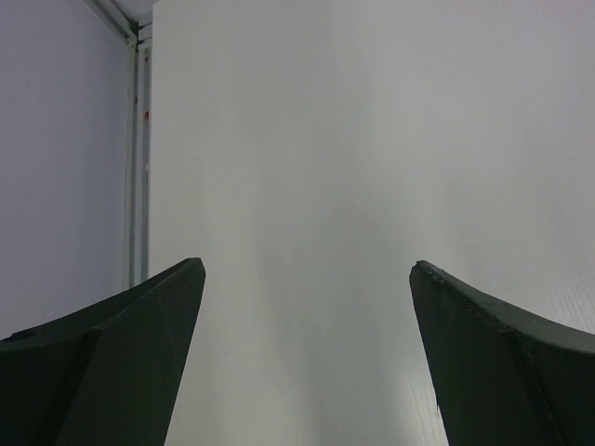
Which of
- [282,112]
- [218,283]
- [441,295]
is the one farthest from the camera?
[282,112]

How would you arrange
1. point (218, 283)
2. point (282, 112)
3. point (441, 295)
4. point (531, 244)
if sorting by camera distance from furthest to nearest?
1. point (282, 112)
2. point (218, 283)
3. point (531, 244)
4. point (441, 295)

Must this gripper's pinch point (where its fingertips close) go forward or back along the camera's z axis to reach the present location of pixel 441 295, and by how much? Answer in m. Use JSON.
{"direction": "back", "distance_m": 0.034}

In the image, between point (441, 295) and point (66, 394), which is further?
point (441, 295)

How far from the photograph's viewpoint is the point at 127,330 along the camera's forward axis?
0.089 meters

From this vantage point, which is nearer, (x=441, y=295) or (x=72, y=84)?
(x=441, y=295)

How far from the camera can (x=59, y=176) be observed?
16.09 inches

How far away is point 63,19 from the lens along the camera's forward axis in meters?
0.461

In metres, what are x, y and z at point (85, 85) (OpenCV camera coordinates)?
(-0.288, -0.184, 0.476)

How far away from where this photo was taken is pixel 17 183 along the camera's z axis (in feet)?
1.175

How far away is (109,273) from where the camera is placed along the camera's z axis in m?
0.454

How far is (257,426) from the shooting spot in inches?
13.36

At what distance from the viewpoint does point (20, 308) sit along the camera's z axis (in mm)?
337

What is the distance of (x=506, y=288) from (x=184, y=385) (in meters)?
0.324

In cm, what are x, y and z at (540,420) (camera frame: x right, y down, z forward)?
(4.4, 3.7, 6.7)

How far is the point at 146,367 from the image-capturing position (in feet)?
0.325

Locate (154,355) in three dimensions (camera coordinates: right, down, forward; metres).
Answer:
(-0.043, 0.038, 0.104)

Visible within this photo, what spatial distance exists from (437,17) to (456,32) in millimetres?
33

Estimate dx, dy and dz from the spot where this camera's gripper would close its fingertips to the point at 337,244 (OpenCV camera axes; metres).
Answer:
(0.036, 0.003, 0.223)

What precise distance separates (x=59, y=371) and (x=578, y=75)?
473 mm

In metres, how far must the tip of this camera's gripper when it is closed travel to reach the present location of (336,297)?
0.218

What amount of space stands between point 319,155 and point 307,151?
0.050 ft

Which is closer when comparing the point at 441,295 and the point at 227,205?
the point at 441,295

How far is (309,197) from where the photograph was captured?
15.59 inches

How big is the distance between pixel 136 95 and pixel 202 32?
137 millimetres

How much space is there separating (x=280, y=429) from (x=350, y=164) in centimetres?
27.2

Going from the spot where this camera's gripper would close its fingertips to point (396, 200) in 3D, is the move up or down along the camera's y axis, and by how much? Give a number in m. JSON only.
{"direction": "up", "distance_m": 0.043}
